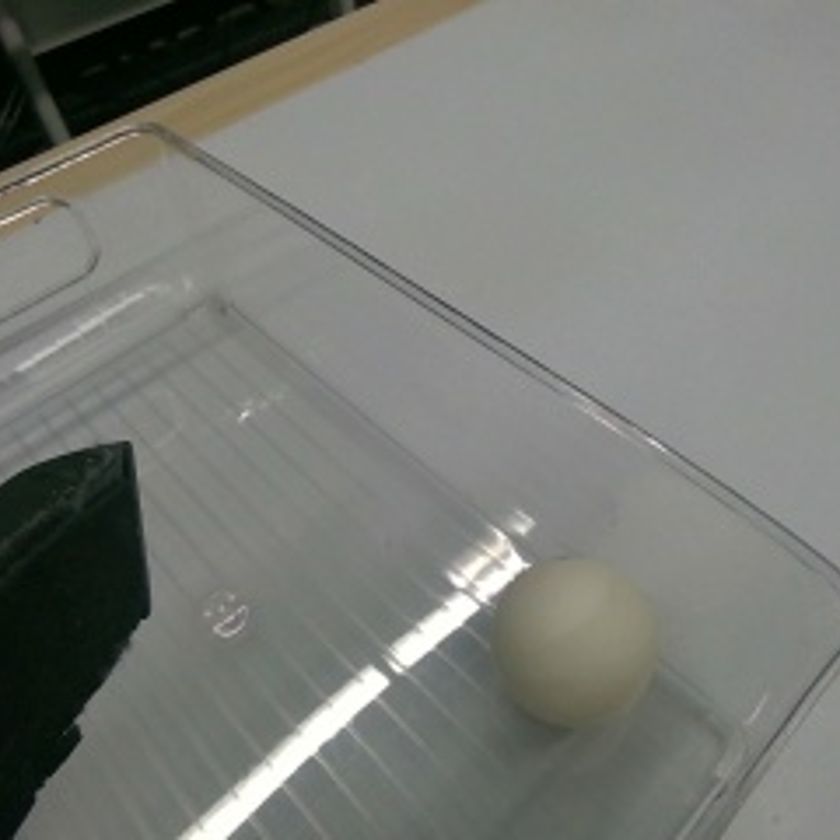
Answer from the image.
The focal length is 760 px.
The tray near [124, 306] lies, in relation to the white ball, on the left side of it in the image.
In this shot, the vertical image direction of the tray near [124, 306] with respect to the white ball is up.
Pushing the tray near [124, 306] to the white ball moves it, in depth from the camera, closer
